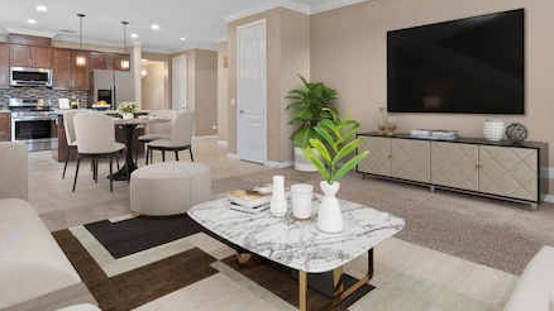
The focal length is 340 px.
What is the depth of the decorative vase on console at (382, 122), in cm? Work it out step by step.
Edge pixels: (382, 106), (383, 134)
Physical size ≈ 37.2 cm
Size in the image = √((383 − 382)² + (134 − 106)²) = 28 px
Depth = focal length × physical size / size in the image = 340 × 37.2 / 28 = 451.7 cm
